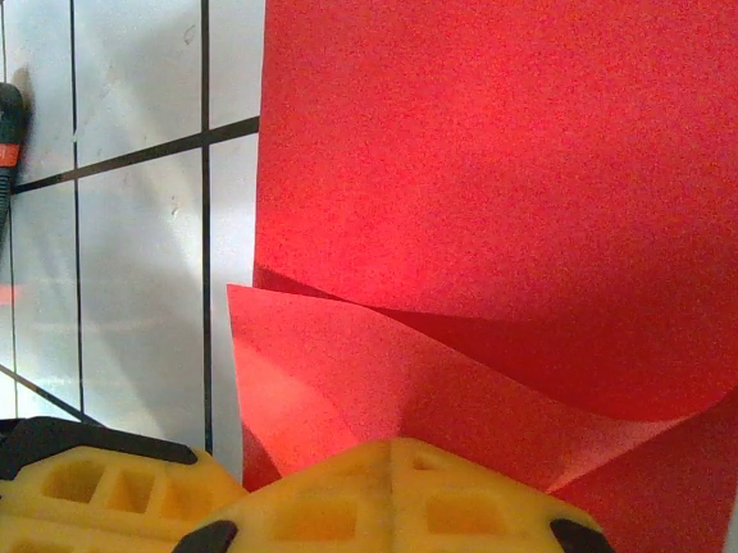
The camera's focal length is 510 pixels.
Prompt: The spot at (432, 305) is how far from the camera?
Response: approx. 88 mm

Prompt: What's the straight distance from the spot at (432, 305) over to the spot at (276, 316)?
Response: approx. 42 mm

Prompt: Range to the spot at (314, 400)?
Response: approx. 108 mm

Prompt: The spot at (477, 383) to the spot at (426, 227), how far?
Response: approx. 28 mm

Prompt: Are the camera and the spot at (477, 383) separated by more than 100 mm?
Response: no

Prompt: Is the spot at (691, 85) nearer the camera than the spot at (426, 227), or is it the reverse?
Response: the spot at (691, 85)

Prompt: Please tell me the depth of the spot at (597, 41) as seen from the camera.
Response: approx. 69 mm

